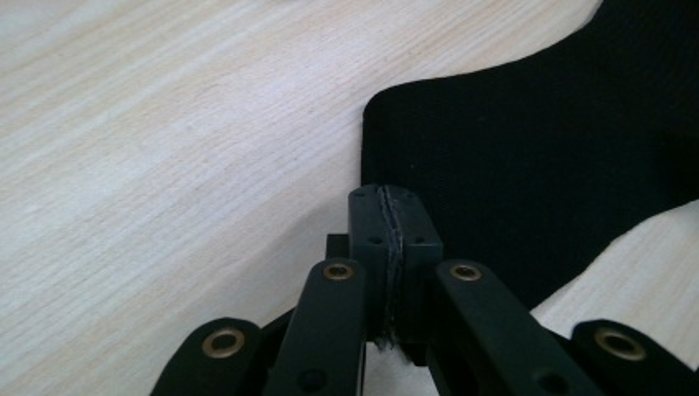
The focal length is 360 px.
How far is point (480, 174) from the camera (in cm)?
11.9
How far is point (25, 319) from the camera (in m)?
0.095
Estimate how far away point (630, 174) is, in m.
0.133
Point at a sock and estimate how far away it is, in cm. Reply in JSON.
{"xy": [539, 146], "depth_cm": 12.9}
